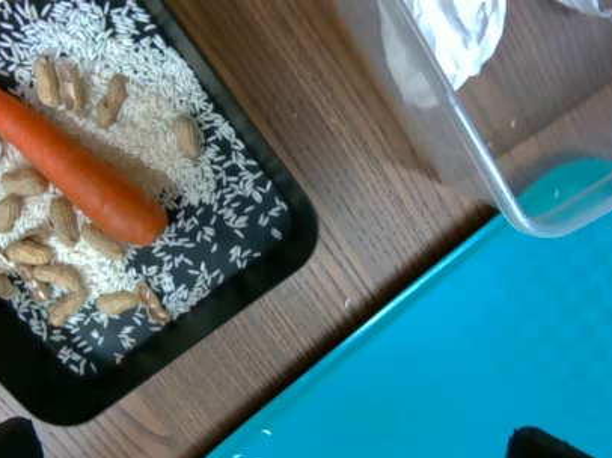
### The black tray at x=59, y=396 vs the teal tray at x=576, y=336, closer to tool tip? Return JSON.
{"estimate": "black tray"}

### The carrot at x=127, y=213: nearer than 0.1 m to the end effector's fingertips? Return JSON.
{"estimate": false}

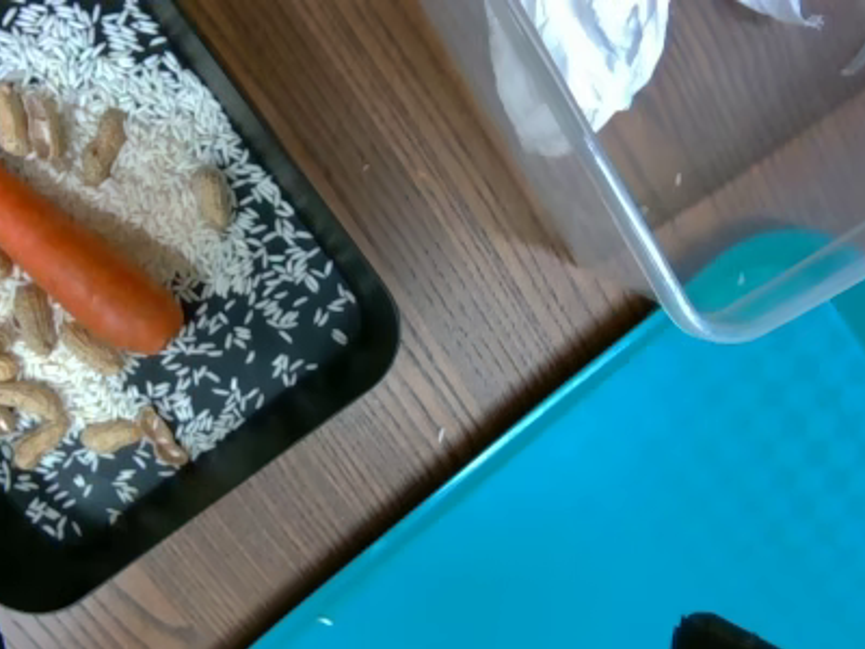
### The teal tray at x=764, y=483 vs the carrot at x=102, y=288, closer to tool tip? Return JSON.
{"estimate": "carrot"}

### The black tray at x=35, y=572: nearer than 0.4 m to the end effector's fingertips? Return JSON.
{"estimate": true}

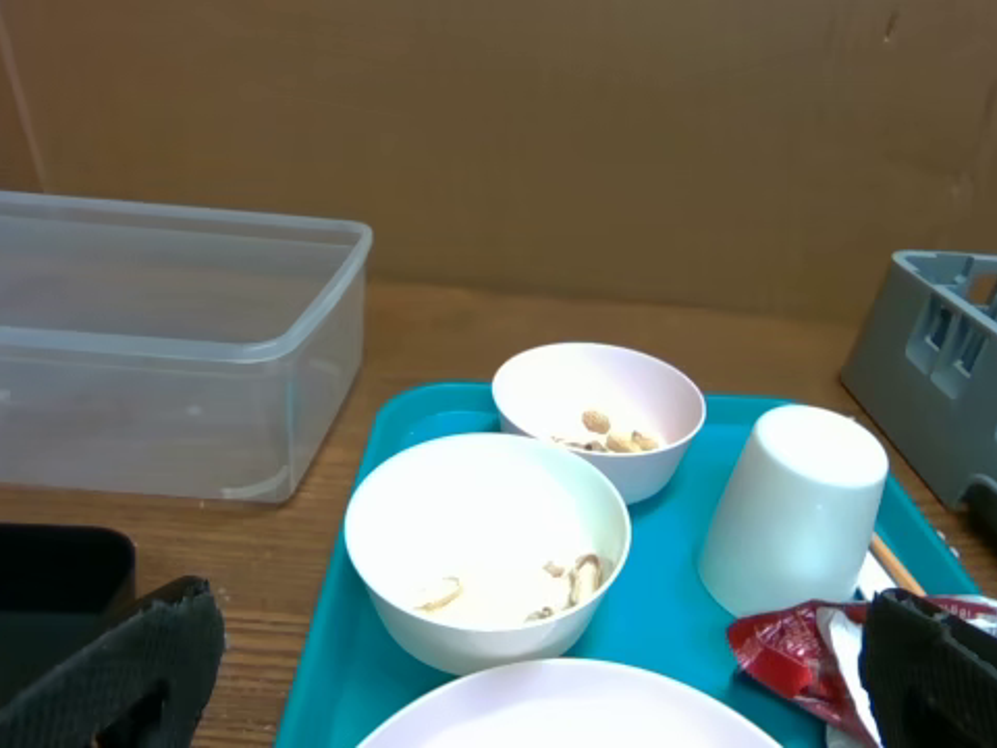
### The white bowl at x=480, y=497: nearer than 0.1 m to the end effector's fingertips? Return JSON.
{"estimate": false}

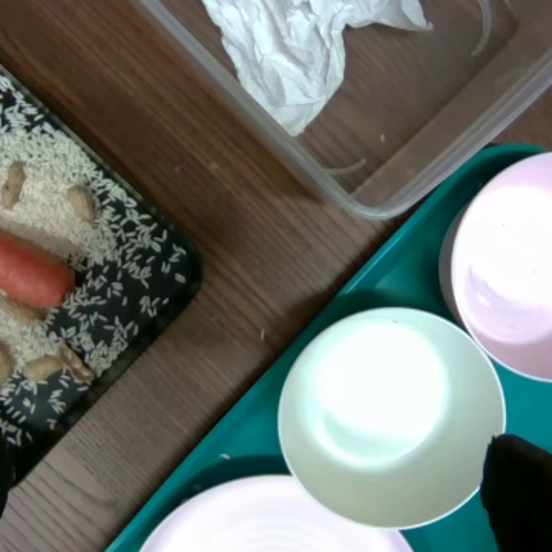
### The white bowl at x=391, y=411: nearer than 0.1 m to the end effector's fingertips? Return JSON.
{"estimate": false}

